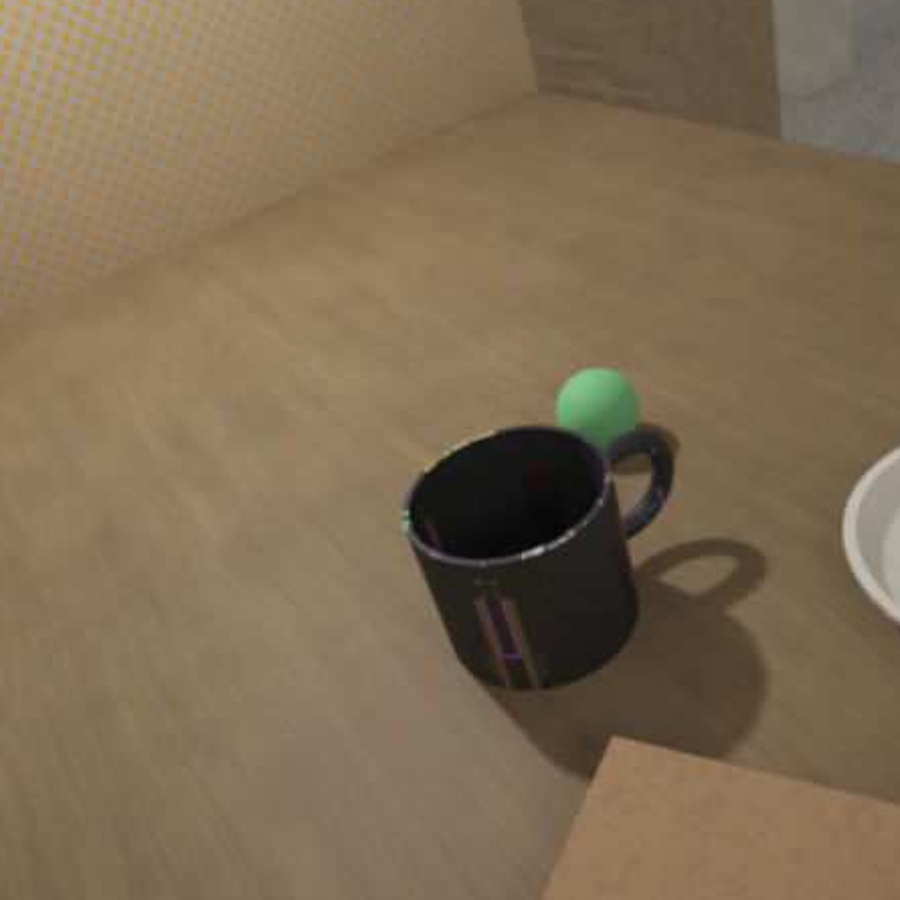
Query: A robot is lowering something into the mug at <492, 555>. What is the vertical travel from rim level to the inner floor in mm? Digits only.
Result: 68
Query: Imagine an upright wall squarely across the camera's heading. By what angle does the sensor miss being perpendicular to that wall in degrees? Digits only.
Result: 56
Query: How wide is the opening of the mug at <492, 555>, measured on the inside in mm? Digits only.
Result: 80
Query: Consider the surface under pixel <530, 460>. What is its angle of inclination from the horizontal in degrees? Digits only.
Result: 90
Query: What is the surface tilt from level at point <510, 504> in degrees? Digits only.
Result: 90
